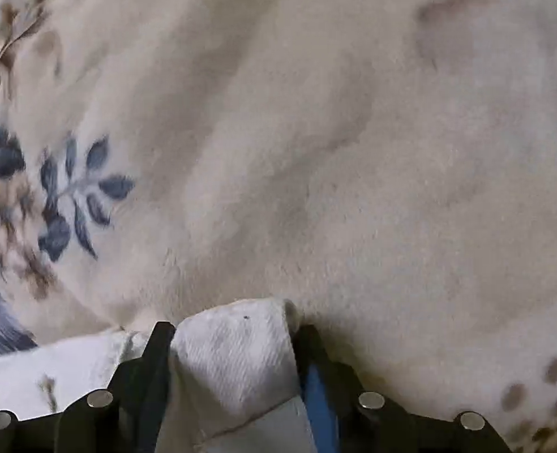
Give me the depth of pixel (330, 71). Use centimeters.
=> 11.1 centimeters or so.
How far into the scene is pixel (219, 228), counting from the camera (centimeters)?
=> It's roughly 12.7 centimeters from the lens.
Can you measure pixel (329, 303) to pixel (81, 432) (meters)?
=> I'd say 0.091 meters.
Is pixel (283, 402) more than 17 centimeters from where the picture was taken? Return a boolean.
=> False
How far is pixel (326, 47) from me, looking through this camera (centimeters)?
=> Estimated at 11.0 centimeters.
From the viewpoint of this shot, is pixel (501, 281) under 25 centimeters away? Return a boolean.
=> True
